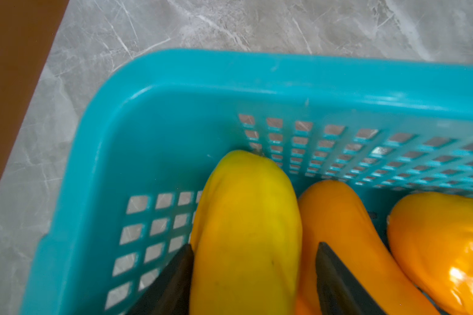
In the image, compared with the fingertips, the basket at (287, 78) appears higher.
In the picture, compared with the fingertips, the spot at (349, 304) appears lower.
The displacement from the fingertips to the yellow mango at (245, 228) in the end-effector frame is 0.4 centimetres left, 2.9 centimetres up and 1.2 centimetres back.
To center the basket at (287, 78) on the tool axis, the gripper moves 0.9 centimetres right and 7.6 centimetres up.
